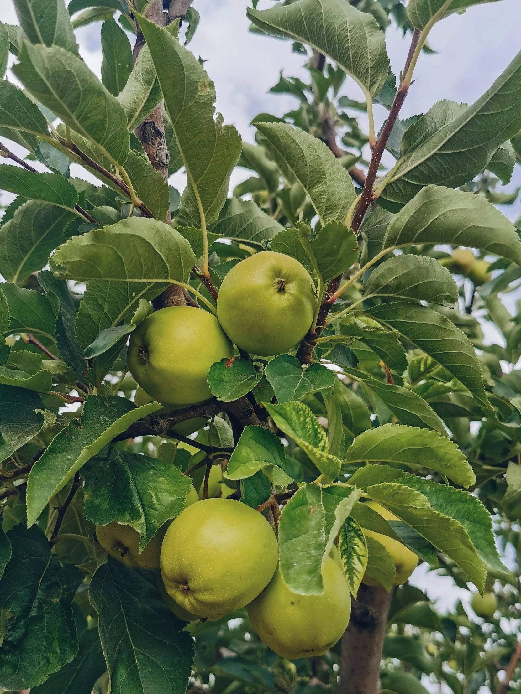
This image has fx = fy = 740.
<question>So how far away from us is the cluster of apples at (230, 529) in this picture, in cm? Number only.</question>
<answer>43</answer>
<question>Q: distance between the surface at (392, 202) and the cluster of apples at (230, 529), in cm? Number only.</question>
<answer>25</answer>
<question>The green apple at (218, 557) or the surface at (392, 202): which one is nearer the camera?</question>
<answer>green apple at (218, 557)</answer>
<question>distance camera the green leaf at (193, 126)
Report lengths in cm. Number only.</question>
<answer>46</answer>
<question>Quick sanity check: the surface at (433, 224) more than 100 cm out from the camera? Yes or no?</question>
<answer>no</answer>
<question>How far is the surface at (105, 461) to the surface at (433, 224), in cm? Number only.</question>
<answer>25</answer>
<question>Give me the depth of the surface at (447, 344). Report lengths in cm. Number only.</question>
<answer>49</answer>
